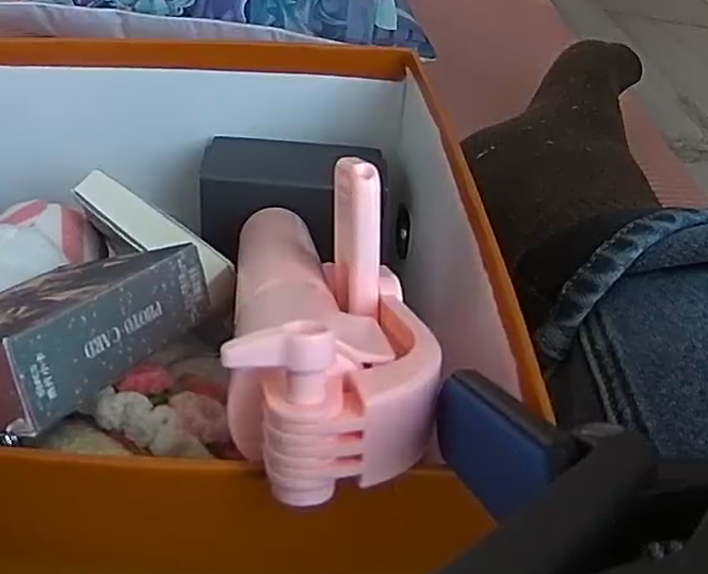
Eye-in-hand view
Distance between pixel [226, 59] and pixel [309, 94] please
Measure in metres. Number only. 0.038
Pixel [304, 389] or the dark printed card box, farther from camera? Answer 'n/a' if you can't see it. dark printed card box
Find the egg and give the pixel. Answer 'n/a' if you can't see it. n/a
